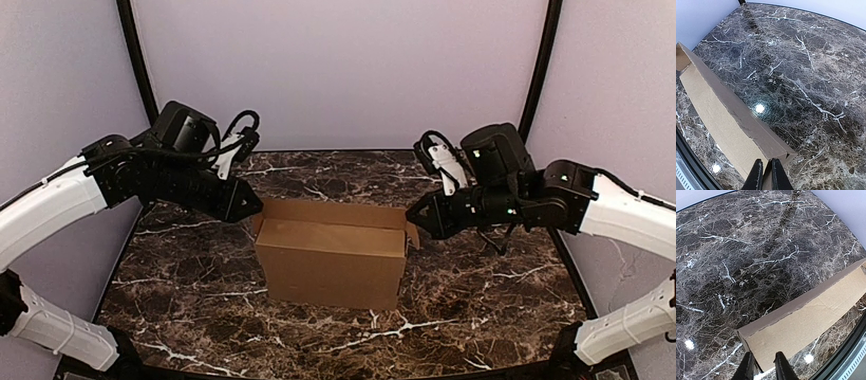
1. depth from camera for the box at pixel (810, 320)
Round it.
7 inches.
2. Is the box at pixel (810, 320) left or right of the gripper, and by how much? Round it.
Right by 2 inches.
